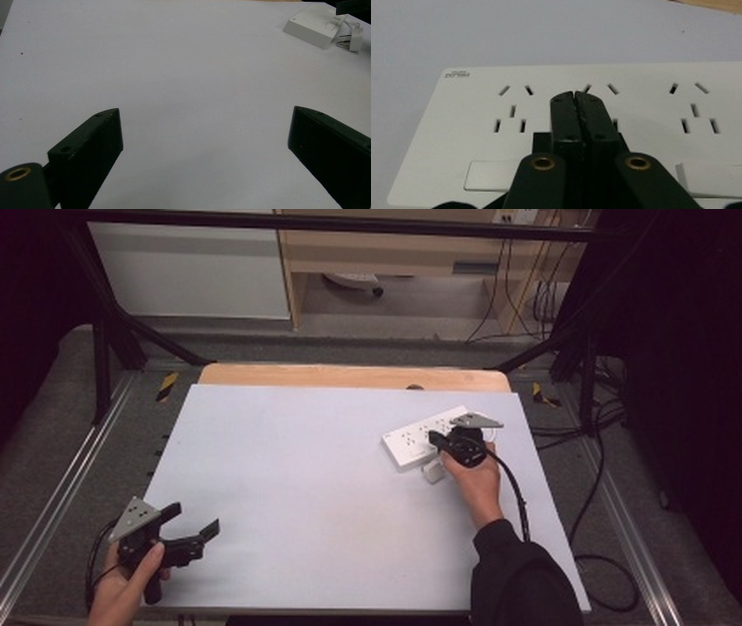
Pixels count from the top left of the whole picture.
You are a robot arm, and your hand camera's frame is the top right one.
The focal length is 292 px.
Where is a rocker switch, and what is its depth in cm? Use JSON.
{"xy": [489, 175], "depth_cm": 12.5}
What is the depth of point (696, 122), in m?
0.132
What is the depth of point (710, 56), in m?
0.194
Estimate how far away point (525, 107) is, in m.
0.147
